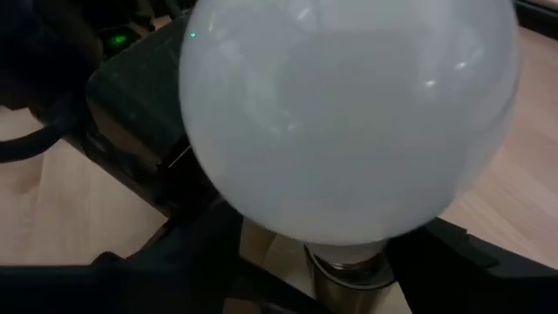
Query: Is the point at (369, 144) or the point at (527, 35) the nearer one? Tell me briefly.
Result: Should be the point at (369, 144).
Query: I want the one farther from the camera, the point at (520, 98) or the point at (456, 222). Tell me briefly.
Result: the point at (520, 98)
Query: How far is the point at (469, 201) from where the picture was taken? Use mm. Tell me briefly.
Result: Looks like 190 millimetres.
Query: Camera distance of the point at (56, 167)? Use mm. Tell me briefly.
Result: Somewhere near 257 millimetres.
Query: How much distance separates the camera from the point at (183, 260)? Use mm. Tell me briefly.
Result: I'd say 64 millimetres.
